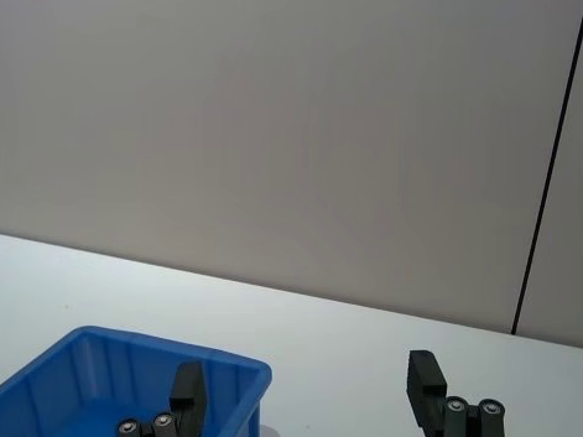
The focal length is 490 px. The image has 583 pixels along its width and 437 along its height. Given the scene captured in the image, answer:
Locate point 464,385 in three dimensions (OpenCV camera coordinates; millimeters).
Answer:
(168, 162, 461)

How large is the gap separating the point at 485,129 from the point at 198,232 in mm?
377

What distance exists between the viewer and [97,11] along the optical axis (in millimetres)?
612

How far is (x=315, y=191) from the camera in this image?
586mm

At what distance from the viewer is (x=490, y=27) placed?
0.47 meters

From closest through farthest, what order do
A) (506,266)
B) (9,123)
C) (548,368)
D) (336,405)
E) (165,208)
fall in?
(336,405), (548,368), (506,266), (165,208), (9,123)

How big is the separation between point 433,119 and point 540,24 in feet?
0.41

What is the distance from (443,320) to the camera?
0.58 metres

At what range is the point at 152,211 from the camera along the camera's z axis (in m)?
0.68

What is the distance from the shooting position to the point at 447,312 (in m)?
0.58

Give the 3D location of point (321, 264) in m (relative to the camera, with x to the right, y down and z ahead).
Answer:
(0.038, 0.058, 0.613)

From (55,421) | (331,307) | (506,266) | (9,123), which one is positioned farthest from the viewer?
(9,123)

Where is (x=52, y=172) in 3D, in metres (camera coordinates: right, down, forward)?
(-0.349, -0.066, 0.715)

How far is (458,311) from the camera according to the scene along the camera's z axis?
0.57m

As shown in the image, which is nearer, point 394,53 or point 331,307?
point 394,53

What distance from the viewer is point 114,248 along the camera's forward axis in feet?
2.37

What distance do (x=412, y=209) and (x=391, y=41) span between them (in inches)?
7.11

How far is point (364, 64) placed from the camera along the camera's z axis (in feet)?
1.72

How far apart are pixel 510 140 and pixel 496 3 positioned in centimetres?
13.0

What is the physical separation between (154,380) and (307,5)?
403 millimetres

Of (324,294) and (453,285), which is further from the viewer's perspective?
(324,294)

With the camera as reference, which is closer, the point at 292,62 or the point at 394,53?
the point at 394,53

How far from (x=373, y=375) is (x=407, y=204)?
0.640ft
